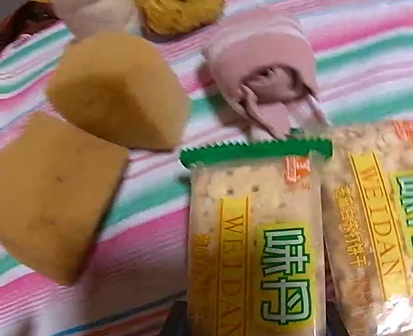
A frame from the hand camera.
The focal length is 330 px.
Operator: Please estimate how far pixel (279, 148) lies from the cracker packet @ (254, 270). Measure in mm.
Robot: 45mm
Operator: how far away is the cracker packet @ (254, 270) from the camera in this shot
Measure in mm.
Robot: 100mm
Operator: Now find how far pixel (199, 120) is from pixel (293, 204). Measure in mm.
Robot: 89mm
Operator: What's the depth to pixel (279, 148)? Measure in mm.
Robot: 119mm
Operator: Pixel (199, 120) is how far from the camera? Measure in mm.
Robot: 181mm
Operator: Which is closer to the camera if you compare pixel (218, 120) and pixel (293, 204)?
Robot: Pixel (293, 204)
